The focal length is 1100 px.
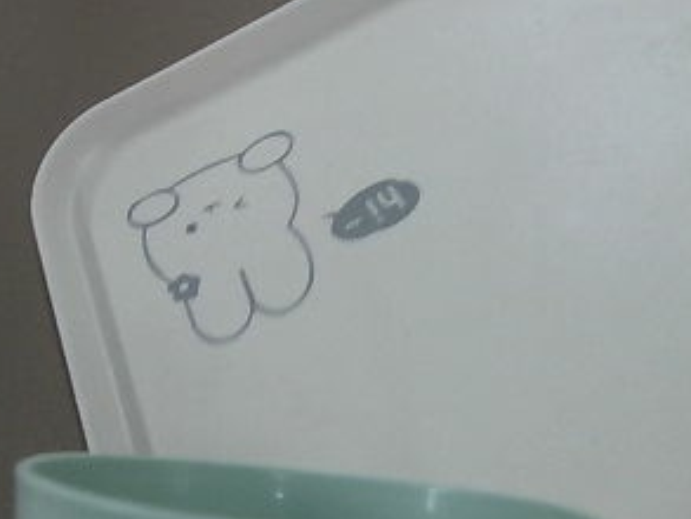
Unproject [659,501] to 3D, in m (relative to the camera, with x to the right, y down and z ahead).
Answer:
(0.076, 0.059, 0.281)

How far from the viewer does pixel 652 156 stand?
12.78 inches

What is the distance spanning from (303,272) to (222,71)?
8.4cm

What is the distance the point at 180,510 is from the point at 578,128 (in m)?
0.20

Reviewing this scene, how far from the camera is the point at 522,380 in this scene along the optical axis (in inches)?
11.98

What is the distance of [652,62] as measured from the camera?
339mm

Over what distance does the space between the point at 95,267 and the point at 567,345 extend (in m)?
0.15

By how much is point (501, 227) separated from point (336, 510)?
0.489 ft

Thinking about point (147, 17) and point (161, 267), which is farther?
point (147, 17)

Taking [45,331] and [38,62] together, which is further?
[38,62]

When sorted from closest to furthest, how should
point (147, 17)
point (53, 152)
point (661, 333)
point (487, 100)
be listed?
1. point (661, 333)
2. point (487, 100)
3. point (53, 152)
4. point (147, 17)

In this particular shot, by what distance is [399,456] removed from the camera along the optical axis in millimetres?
304

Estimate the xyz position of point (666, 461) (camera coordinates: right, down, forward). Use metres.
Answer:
(0.079, 0.050, 0.285)

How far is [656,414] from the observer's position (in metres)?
0.29

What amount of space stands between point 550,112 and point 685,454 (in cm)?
11.0

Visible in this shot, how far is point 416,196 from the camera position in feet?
1.11

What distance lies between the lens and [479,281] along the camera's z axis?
32.1cm

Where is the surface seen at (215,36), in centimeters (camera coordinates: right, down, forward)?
(-4.6, -8.0, 39.3)

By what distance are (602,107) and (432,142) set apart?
0.05 m

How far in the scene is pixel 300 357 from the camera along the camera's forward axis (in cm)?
32.5

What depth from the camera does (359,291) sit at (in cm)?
33.0

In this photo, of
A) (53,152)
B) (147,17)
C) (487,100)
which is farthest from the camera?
(147,17)

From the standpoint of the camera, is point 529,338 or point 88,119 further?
point 88,119
